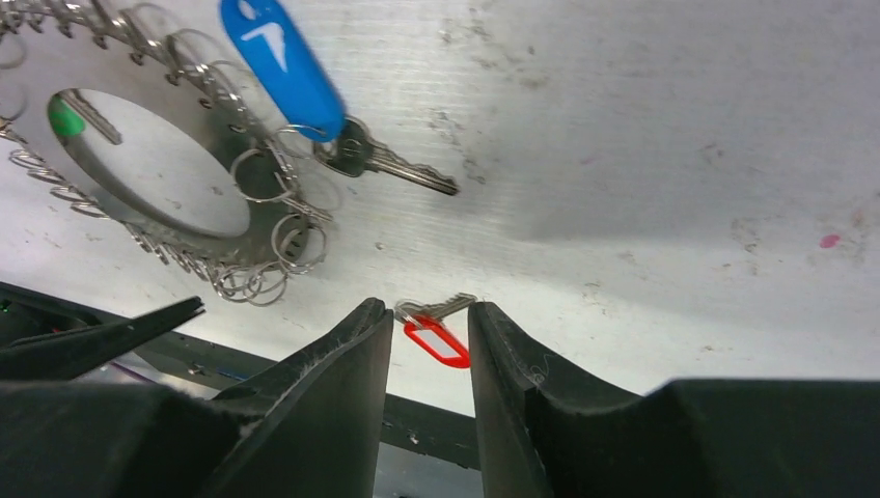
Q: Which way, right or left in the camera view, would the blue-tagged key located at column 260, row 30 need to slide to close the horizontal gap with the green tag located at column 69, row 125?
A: left
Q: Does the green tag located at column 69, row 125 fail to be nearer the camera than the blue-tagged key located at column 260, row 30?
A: yes
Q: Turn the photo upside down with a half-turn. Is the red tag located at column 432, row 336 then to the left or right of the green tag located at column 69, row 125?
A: left
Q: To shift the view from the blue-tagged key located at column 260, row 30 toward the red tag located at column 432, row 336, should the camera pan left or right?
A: right
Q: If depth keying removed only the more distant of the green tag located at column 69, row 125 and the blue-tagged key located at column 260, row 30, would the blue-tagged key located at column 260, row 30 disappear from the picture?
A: no
